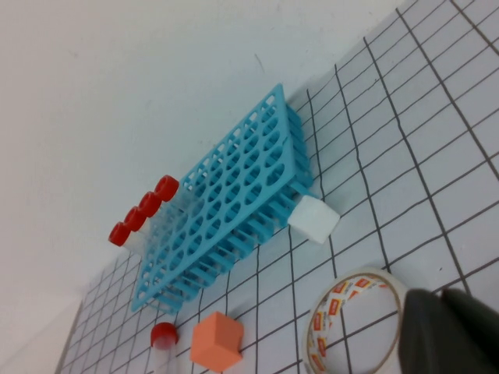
Does a 70 mm opening suffice to grasp the white cube at (313,217) across its width? Answer yes or no. yes
nearer the camera? the white cube at (313,217) or the tape roll at (359,280) the tape roll
Estimate how far the white cube at (313,217) lies from the tape roll at (359,280) in the physical scene. 79 mm
